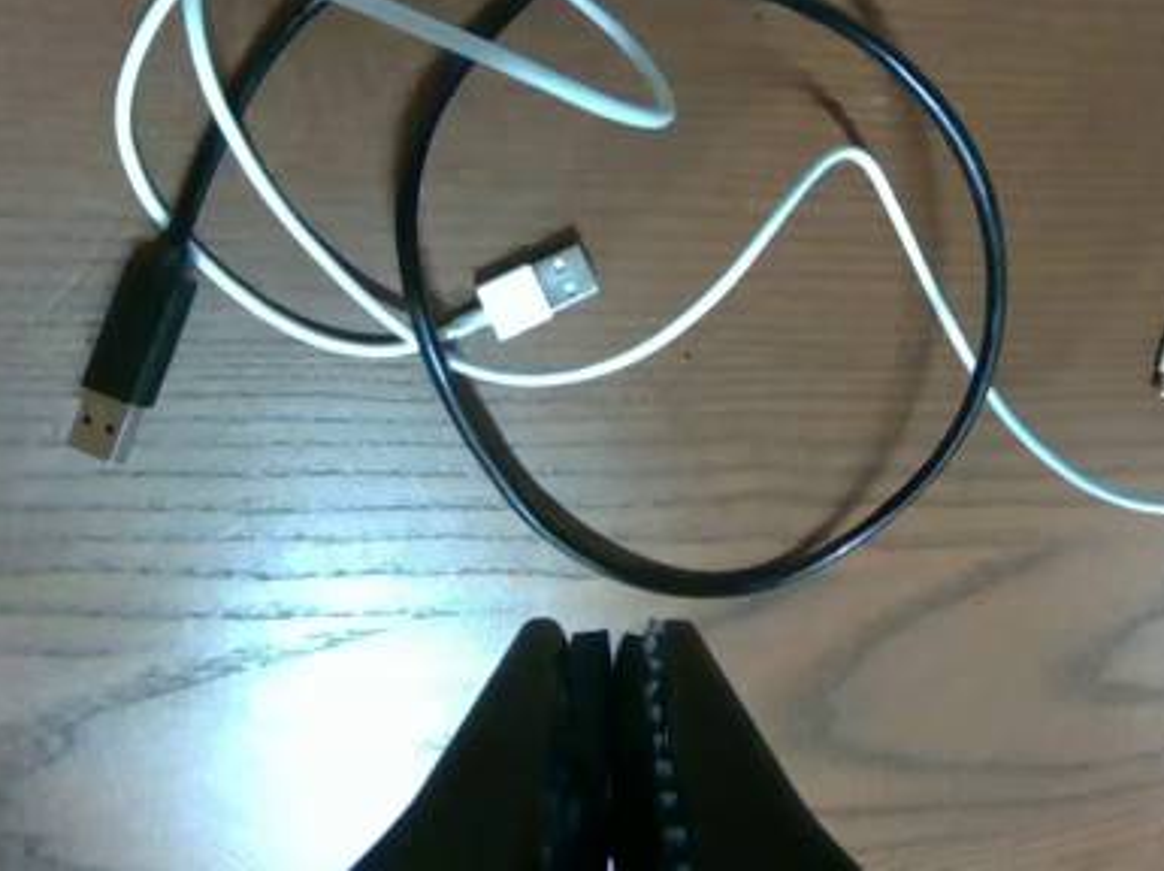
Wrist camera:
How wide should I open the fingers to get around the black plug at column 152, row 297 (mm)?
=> 15 mm
